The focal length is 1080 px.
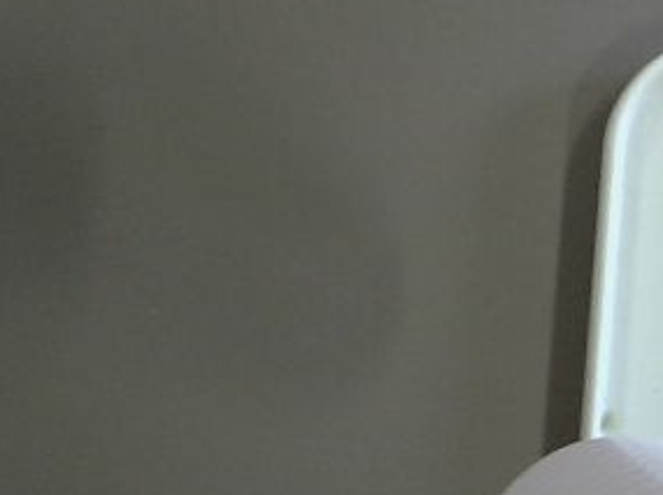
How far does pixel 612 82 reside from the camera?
0.305 meters

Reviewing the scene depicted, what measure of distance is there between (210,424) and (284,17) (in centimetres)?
11.1

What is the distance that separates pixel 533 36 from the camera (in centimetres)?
30.2

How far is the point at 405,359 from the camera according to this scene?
29.9 centimetres

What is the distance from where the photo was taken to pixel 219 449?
11.56 inches

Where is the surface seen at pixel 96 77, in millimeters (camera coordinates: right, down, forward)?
(-62, -45, 288)

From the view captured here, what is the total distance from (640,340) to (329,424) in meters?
0.091

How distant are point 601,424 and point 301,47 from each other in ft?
0.441

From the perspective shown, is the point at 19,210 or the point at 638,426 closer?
the point at 19,210

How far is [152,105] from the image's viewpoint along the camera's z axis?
0.952 ft

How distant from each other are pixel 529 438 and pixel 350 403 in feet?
0.169

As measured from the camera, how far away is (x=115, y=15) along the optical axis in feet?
0.947

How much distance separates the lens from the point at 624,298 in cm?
30.5

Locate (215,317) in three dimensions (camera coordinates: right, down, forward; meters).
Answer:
(-0.031, 0.018, 0.293)

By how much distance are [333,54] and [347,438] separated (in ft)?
0.342

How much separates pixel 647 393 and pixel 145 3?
6.95 inches

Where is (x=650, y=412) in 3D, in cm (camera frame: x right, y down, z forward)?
(9.0, 4.7, 30.7)

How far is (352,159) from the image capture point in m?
0.297

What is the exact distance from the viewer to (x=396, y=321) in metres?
0.298
